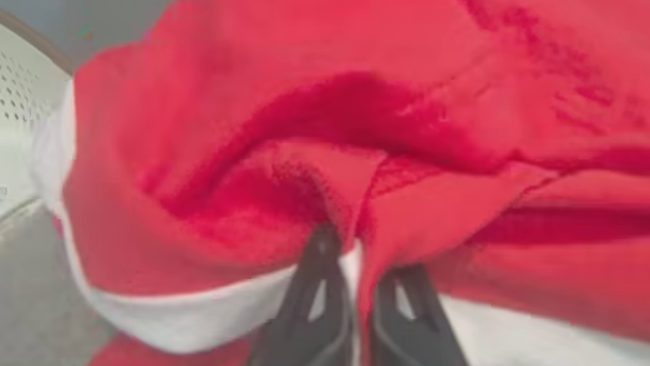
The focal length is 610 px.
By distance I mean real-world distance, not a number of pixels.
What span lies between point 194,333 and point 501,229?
0.063 metres

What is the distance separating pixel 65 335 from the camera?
0.161m

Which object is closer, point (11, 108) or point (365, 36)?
point (365, 36)

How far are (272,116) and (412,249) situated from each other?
3.7cm

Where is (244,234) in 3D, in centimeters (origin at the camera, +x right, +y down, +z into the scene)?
(-1.5, 1.0, 11.7)

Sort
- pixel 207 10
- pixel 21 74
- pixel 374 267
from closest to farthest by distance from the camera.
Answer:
1. pixel 374 267
2. pixel 207 10
3. pixel 21 74

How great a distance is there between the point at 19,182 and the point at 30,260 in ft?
1.737

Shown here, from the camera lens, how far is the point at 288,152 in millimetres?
116

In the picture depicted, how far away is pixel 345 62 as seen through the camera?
0.117m

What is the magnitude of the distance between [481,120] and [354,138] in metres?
0.026

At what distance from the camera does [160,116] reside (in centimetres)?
13.1

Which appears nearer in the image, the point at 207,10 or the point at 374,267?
the point at 374,267

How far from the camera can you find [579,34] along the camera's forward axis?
15.3 cm

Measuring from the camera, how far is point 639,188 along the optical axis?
11.7 centimetres

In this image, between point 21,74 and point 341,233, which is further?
point 21,74

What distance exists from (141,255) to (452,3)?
88 mm

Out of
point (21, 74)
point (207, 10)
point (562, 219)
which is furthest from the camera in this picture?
point (21, 74)

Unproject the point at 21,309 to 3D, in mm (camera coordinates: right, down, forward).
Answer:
(-82, 34, 170)

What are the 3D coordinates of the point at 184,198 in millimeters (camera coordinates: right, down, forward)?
(-27, 3, 119)

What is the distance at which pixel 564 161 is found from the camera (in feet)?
0.413

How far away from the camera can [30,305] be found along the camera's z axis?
6.70 inches

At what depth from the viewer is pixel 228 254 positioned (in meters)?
0.113
